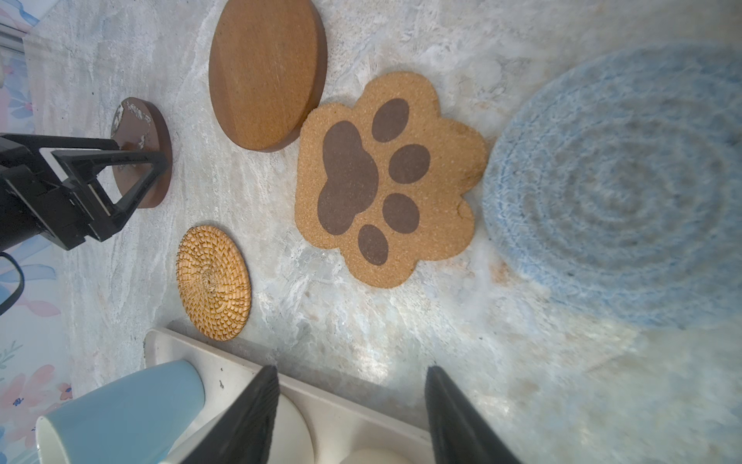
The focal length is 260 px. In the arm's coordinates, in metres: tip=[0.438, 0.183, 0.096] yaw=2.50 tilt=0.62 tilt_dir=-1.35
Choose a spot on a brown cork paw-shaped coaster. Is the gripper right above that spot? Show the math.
Brown cork paw-shaped coaster: at (390, 161)
Where the gripper would land: (408, 308)
Gap right in the picture ≈ -0.009 m
Gap up in the picture ≈ 0.084 m
Picture right, in the arm's axes = (cos(yaw), sin(yaw)) = (cos(2.50), sin(2.50)) = (-0.801, 0.598)
Picture up, in the arm's axes = (-sin(yaw), cos(yaw)) = (-0.598, -0.801)
Move = gap right × picture right + gap up × picture up = -0.009 × (-0.801, 0.598) + 0.084 × (-0.598, -0.801) = (-0.043, -0.073) m
Target = tip + move = (0.438, 0.183) + (-0.043, -0.073) = (0.395, 0.110) m
Length of the move = √((-0.043)² + (-0.073)²) = 0.085 m
Lined up (within 0.02 m)? 0.085 ≥ 0.02, so no
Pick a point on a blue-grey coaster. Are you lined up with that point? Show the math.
Blue-grey coaster: at (614, 174)
Where the gripper would land: (408, 308)
Gap right in the picture ≈ 0.089 m
Gap up in the picture ≈ 0.071 m
Picture right, in the arm's axes = (cos(yaw), sin(yaw)) = (cos(2.50), sin(2.50)) = (-0.801, 0.598)
Picture up, in the arm's axes = (-sin(yaw), cos(yaw)) = (-0.598, -0.801)
Move = gap right × picture right + gap up × picture up = 0.089 × (-0.801, 0.598) + 0.071 × (-0.598, -0.801) = (-0.114, -0.004) m
Target = tip + move = (0.438, 0.183) + (-0.114, -0.004) = (0.324, 0.179) m
Length of the move = √((-0.114)² + (-0.004)²) = 0.114 m
Lined up (within 0.02 m)? 0.114 ≥ 0.02, so no
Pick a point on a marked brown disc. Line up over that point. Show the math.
Marked brown disc: at (269, 45)
Where the gripper would land: (408, 308)
Gap right in the picture ≈ -0.097 m
Gap up in the picture ≈ 0.167 m
Picture right, in the arm's axes = (cos(yaw), sin(yaw)) = (cos(2.50), sin(2.50)) = (-0.801, 0.598)
Picture up, in the arm's axes = (-sin(yaw), cos(yaw)) = (-0.598, -0.801)
Move = gap right × picture right + gap up × picture up = -0.097 × (-0.801, 0.598) + 0.167 × (-0.598, -0.801) = (-0.022, -0.192) m
Target = tip + move = (0.438, 0.183) + (-0.022, -0.192) = (0.416, -0.009) m
Length of the move = √((-0.022)² + (-0.192)²) = 0.193 m
Lined up to begin with (within 0.02 m)? 0.193 ≥ 0.02, so no
